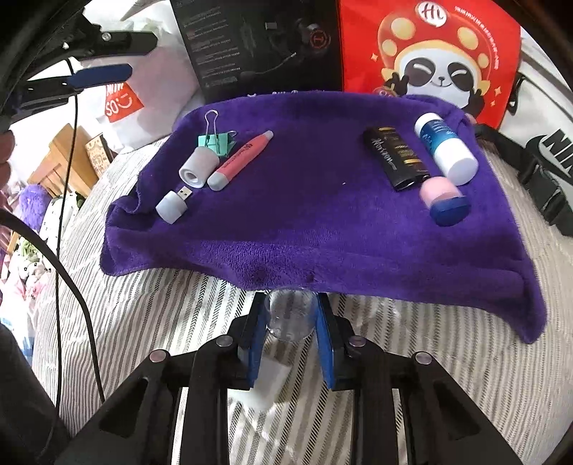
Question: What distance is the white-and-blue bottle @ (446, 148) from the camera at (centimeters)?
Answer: approximately 14.0 cm

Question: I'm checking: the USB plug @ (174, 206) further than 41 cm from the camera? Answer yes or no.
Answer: no

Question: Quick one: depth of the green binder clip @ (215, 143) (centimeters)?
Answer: approximately 20.8 cm

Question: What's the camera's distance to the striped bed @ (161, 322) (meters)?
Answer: approximately 0.138 m

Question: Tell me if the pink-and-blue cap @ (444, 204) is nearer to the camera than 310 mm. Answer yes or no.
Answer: yes

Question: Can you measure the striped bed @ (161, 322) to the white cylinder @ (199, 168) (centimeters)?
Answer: approximately 13.5 cm

